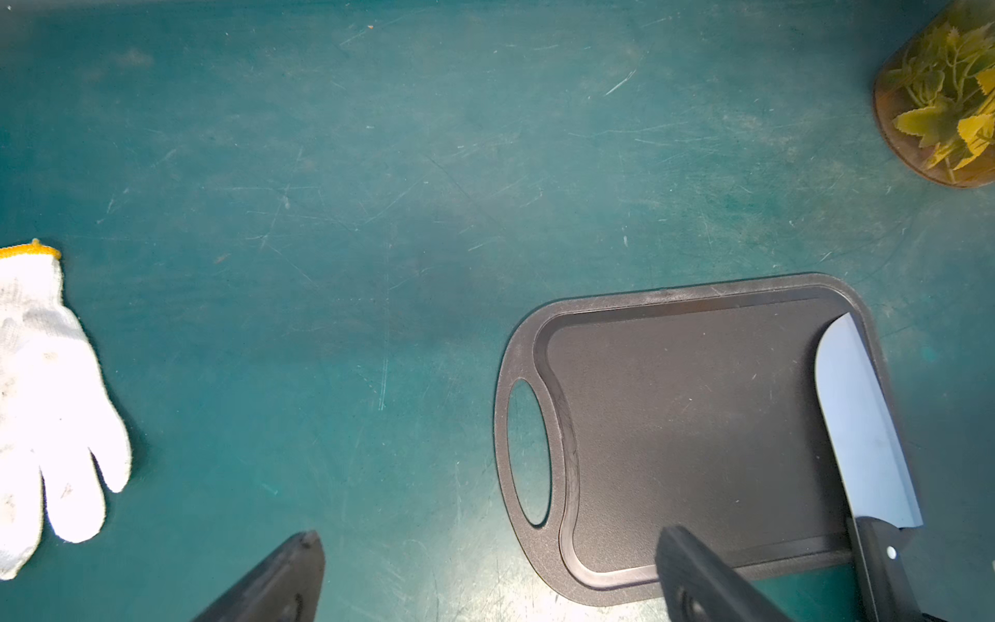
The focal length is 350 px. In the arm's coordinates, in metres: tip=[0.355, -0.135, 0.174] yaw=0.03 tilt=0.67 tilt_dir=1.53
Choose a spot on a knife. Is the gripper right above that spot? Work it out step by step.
Knife: pixel (862, 430)
Where the gripper would land: (479, 449)
Offset right in the picture ≈ 0.294 m
Offset up in the picture ≈ 0.011 m
Picture right, in the arm's axes = (cos(yaw), sin(yaw)) = (cos(0.03), sin(0.03)) = (1.000, 0.030)
Picture up, in the arm's axes = (-sin(yaw), cos(yaw)) = (-0.030, 1.000)
Move = offset right × picture right + offset up × picture up = 0.294 × (1.000, 0.030) + 0.011 × (-0.030, 1.000) = (0.294, 0.020) m
New position = tip + move = (0.355, -0.135) + (0.294, 0.020) = (0.649, -0.115) m
Distance to move = √(0.294² + 0.020²) = 0.295 m
Lined up (within 0.02 m)? 0.295 ≥ 0.02, so no
